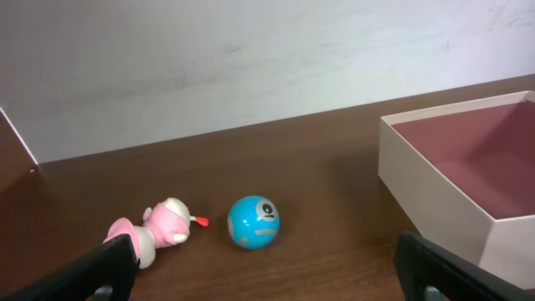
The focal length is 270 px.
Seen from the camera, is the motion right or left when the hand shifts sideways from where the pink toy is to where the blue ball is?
right
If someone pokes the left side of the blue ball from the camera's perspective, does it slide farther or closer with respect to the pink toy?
farther
